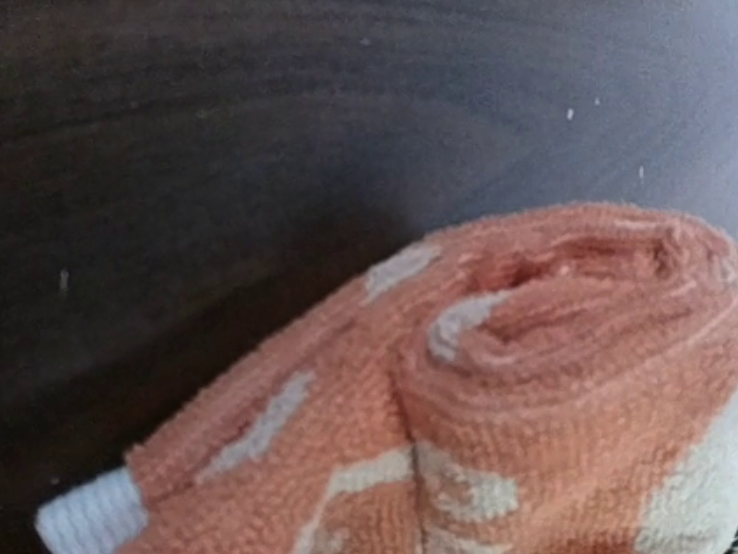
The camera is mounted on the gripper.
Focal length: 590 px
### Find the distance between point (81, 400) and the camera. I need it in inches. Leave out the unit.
2.5

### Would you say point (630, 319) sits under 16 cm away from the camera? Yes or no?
Yes

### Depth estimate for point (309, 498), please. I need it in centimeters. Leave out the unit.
6.6

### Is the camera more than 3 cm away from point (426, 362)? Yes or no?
Yes

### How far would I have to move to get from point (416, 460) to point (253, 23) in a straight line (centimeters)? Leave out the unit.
6.4

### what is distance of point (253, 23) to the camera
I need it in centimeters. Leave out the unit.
7.7

